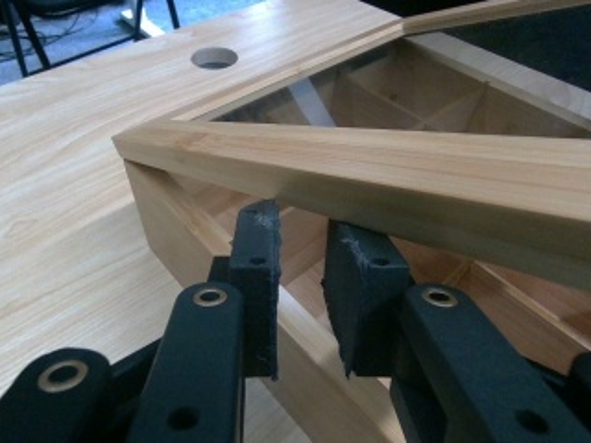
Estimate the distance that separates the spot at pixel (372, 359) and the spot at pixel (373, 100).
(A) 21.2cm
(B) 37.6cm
(A)
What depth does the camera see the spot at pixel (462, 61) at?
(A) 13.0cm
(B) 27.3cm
(B)
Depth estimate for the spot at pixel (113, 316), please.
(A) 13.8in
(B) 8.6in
(B)
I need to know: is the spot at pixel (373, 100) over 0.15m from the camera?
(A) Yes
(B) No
(A)
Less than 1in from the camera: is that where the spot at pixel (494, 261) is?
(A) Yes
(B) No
(B)
